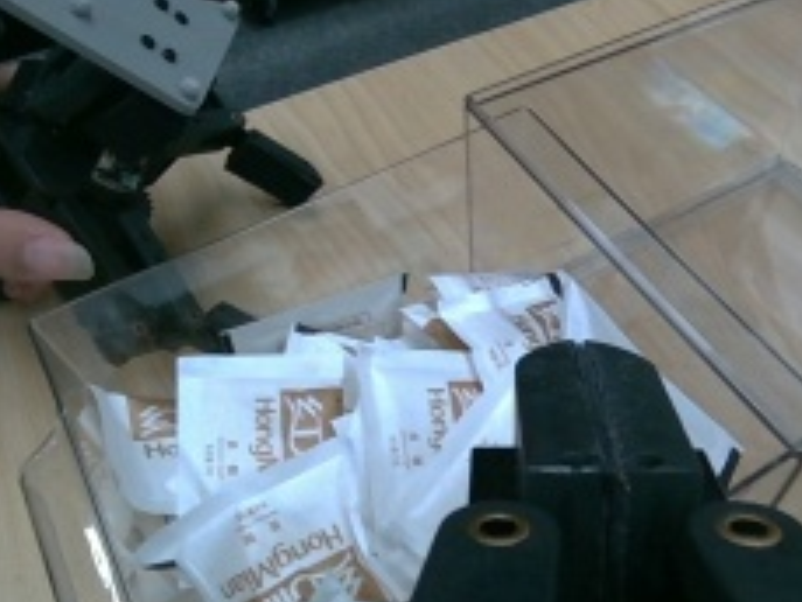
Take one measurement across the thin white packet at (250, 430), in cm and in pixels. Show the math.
Physical size ≈ 4.3 cm
Edges: (180, 430), (330, 430)
Size in pixels = 330 - 180 = 150 px
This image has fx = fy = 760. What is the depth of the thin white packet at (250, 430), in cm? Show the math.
Depth = focal length · physical size / size in pixels = 760 · 4.3 / 150 = 21.8 cm
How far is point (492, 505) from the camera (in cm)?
7.7
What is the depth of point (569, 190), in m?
0.227
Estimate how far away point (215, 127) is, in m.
0.331
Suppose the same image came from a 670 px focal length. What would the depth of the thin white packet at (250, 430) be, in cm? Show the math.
Depth = focal length · physical size / size in pixels = 670 · 4.3 / 150 = 19.2 cm
